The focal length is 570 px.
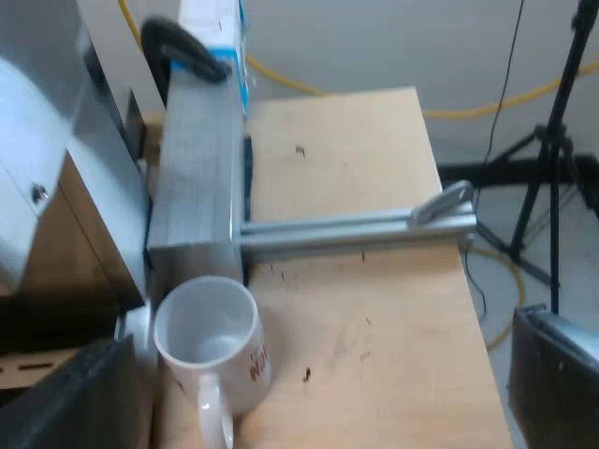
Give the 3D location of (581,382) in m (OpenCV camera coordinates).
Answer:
(0.040, 0.022, 0.085)

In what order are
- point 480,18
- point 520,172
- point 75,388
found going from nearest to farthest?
point 75,388 → point 480,18 → point 520,172

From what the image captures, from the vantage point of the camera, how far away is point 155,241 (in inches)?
20.30

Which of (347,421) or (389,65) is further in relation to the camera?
(389,65)

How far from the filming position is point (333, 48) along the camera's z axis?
1301 mm

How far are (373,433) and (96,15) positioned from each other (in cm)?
105.8

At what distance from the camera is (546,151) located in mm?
1208

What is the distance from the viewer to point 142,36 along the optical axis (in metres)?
0.680

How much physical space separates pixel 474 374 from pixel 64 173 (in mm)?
368

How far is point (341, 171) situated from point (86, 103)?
32.1 centimetres

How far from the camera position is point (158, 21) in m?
0.668

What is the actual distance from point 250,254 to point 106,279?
15.3 centimetres

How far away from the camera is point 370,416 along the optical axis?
0.483m

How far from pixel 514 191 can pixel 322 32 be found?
770 millimetres

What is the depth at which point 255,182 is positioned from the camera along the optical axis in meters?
0.674

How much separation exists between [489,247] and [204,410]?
4.135 ft

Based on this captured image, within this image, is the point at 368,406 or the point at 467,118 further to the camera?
the point at 467,118

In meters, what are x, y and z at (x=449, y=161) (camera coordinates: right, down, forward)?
(0.393, -0.204, 1.589)

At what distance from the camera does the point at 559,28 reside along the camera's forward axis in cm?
131.0

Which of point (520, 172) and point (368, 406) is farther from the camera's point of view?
point (520, 172)

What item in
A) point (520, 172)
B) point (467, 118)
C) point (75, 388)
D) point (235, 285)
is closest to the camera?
point (75, 388)

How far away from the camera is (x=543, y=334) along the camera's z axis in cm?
9.7

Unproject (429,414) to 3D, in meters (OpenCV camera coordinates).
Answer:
(0.101, 0.151, 0.480)
